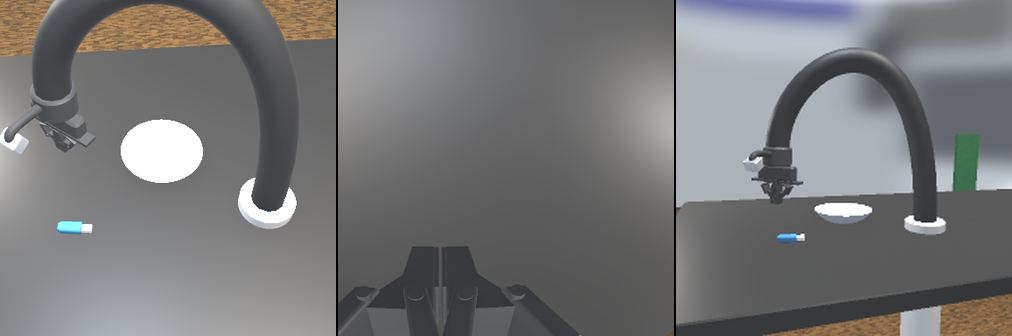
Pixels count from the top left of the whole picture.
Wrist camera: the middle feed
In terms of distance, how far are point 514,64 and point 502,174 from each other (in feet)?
0.17

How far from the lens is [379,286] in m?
0.17

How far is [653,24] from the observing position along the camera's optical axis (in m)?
0.13

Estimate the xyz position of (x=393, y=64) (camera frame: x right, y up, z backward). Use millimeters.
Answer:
(-45, 43, -118)

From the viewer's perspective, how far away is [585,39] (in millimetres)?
131

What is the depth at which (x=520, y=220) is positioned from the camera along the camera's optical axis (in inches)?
6.53

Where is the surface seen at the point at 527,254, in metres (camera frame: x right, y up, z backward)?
(0.013, -0.050, -0.178)

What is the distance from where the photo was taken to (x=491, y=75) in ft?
0.42

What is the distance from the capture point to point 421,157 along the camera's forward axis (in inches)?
5.45

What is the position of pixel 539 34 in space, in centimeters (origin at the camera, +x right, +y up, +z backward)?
(1.6, 5.7, -12.6)

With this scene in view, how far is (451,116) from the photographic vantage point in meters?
0.13

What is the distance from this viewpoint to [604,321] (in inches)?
9.21

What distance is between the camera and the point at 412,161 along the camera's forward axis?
0.454ft
